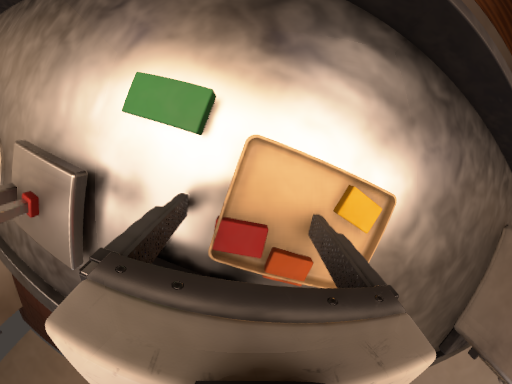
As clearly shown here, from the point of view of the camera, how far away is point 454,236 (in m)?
0.247

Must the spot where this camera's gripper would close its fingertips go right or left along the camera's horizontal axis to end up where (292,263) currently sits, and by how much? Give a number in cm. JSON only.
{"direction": "right", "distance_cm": 4.4}

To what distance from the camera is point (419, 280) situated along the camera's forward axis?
10.11 inches

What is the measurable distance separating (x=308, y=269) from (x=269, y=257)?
0.149 ft

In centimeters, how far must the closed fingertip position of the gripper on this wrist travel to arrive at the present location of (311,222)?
6.5

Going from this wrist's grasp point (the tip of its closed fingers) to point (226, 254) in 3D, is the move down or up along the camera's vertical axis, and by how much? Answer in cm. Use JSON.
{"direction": "down", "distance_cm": 4.3}

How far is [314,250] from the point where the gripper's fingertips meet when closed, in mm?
83

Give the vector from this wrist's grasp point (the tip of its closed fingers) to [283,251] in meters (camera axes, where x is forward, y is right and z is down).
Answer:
(0.002, 0.035, 0.039)

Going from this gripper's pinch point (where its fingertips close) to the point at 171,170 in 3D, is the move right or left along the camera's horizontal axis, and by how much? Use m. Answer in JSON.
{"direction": "left", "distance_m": 0.084}

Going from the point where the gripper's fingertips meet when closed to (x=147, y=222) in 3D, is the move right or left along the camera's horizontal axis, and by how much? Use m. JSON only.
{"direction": "left", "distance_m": 0.067}

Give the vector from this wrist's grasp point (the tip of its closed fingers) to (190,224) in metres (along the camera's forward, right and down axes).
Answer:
(0.011, -0.066, 0.012)

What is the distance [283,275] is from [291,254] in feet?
0.082

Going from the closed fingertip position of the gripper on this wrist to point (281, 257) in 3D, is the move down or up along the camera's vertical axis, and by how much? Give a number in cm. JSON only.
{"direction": "down", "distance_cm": 4.3}

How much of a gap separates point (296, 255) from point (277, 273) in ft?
0.092

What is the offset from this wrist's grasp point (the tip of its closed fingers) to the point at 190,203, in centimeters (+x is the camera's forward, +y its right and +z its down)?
(0.6, -6.4, -1.1)

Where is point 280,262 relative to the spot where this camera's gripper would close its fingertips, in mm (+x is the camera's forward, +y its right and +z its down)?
(-3, 32, 49)

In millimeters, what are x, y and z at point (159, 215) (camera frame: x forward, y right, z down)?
(138, -70, 17)

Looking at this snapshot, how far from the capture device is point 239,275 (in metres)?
0.232

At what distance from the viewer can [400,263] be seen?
9.64 inches

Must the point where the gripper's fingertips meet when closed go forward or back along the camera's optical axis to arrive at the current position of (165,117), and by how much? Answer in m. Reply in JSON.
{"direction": "back", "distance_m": 0.034}
